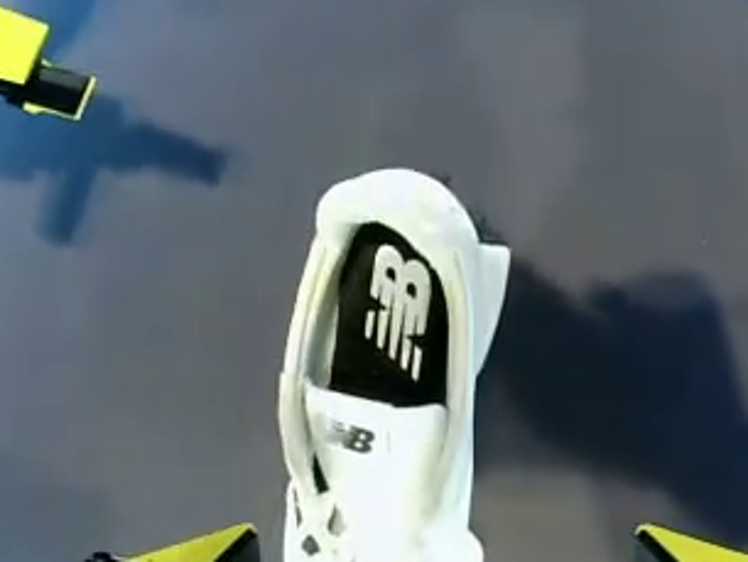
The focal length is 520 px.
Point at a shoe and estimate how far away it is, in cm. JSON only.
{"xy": [400, 283], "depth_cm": 24.4}
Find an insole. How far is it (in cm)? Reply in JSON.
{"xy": [391, 337], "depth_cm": 24.7}
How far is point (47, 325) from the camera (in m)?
0.309
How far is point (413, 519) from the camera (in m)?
0.189
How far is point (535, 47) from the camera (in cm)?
27.6
